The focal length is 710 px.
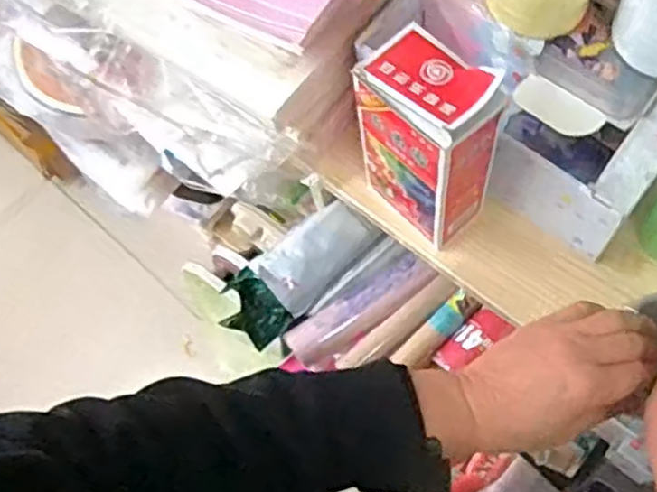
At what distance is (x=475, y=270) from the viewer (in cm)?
64.6

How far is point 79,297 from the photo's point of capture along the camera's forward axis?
195.3 cm

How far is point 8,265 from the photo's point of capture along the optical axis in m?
1.931

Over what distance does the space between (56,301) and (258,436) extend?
1633 millimetres

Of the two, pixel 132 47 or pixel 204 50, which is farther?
pixel 132 47

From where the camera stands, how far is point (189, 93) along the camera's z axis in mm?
673

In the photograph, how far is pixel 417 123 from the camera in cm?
47.8

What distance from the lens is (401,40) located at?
1.655ft

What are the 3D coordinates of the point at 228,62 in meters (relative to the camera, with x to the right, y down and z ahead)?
(-0.081, -0.154, 0.621)

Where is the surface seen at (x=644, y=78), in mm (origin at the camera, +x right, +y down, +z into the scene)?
(271, -145, 575)

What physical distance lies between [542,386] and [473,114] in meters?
0.192

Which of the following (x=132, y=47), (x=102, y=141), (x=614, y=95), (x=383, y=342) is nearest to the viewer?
(x=614, y=95)

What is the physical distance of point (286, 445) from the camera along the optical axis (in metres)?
0.463

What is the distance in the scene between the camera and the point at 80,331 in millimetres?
1950

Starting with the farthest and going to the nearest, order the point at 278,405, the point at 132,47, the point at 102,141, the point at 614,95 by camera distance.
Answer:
the point at 102,141 → the point at 132,47 → the point at 614,95 → the point at 278,405

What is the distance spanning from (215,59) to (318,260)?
29.9cm

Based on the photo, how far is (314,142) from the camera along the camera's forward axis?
2.173 feet

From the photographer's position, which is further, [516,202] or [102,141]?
[102,141]

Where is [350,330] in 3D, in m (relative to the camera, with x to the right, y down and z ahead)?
(0.029, 0.099, 0.845)

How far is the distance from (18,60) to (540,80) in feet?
3.099

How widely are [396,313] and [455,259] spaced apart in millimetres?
214

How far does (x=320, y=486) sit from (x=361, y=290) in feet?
1.268
